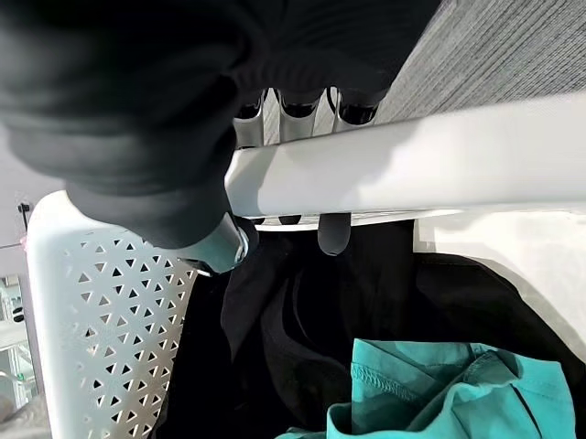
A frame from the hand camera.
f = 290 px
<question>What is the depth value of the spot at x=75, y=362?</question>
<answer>15.7 cm</answer>
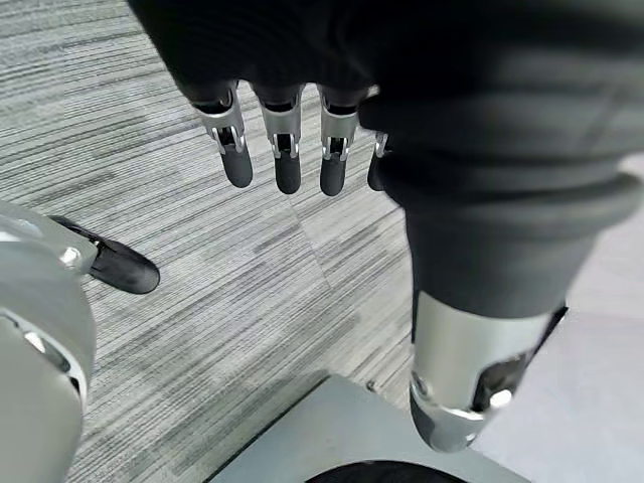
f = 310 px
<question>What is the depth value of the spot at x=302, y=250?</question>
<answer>67.5 cm</answer>
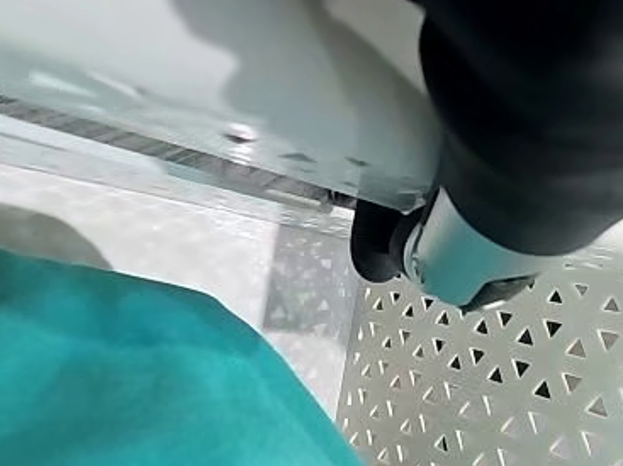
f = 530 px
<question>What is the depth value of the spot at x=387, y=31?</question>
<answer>7.7 cm</answer>
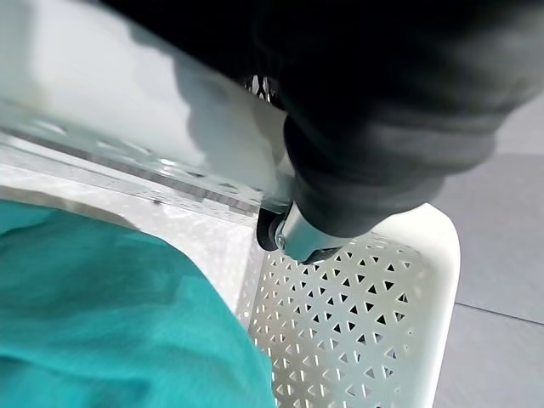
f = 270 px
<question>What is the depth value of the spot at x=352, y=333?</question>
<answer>18.4 cm</answer>
